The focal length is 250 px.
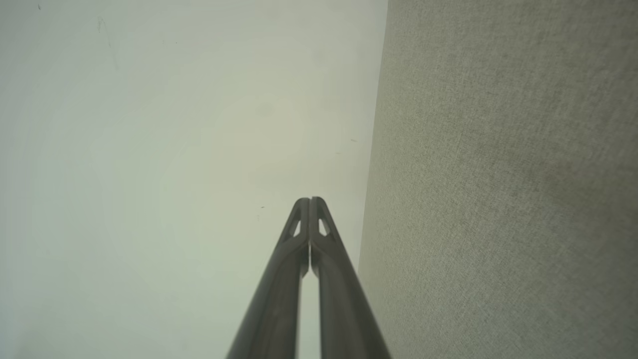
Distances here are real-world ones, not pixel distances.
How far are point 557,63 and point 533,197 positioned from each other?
71 mm

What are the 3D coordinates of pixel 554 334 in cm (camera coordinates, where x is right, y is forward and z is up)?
(12.9, 12.6, -7.4)

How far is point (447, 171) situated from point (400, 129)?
0.116 m

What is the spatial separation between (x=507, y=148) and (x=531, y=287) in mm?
85

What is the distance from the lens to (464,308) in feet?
0.639

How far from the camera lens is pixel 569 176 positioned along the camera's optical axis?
11.6 centimetres

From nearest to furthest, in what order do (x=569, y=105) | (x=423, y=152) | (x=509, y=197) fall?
(x=569, y=105)
(x=509, y=197)
(x=423, y=152)

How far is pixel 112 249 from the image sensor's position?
54.6 centimetres

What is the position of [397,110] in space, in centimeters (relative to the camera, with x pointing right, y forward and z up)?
(10.3, 32.2, 11.7)

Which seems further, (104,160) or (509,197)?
(104,160)

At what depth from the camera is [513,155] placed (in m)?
0.147

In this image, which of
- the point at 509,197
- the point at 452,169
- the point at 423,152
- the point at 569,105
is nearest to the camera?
the point at 569,105

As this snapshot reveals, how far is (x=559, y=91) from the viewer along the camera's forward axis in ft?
0.387

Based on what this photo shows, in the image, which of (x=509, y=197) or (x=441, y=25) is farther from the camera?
(x=441, y=25)

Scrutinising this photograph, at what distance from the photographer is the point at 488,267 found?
0.170m

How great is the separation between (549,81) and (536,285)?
0.370 feet

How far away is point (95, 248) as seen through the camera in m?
0.540

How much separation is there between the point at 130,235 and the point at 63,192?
158mm

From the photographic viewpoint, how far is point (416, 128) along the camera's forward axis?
26.5cm

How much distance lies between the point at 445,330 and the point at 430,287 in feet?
0.128

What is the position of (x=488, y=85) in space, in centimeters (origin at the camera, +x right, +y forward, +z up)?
(11.5, 16.2, 7.7)

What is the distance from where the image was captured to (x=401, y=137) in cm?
30.4

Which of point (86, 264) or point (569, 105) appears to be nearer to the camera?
point (569, 105)
